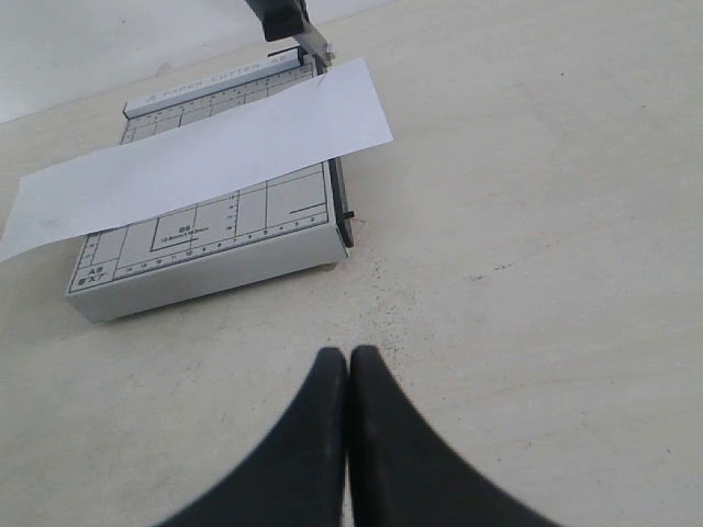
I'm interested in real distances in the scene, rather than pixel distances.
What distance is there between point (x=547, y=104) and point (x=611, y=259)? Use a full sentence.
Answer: Point (x=547, y=104) and point (x=611, y=259) sit about 150 millimetres from each other.
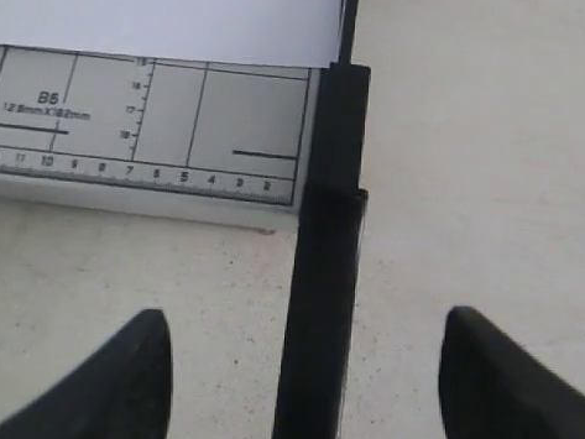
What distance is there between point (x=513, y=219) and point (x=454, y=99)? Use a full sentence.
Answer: Point (x=513, y=219) and point (x=454, y=99) sit about 59 millimetres from each other.
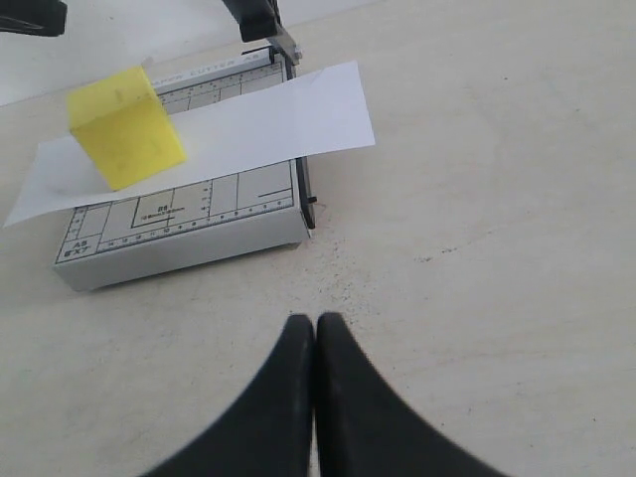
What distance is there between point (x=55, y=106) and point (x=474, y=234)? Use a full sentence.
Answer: Point (x=55, y=106) and point (x=474, y=234) sit about 532 millimetres from each other.
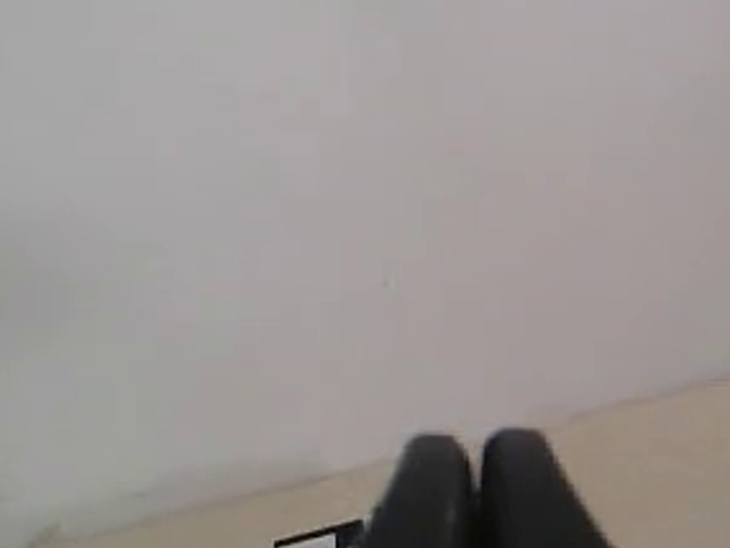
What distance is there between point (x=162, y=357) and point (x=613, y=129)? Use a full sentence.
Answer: Point (x=162, y=357) and point (x=613, y=129) sit about 258 millimetres from each other.
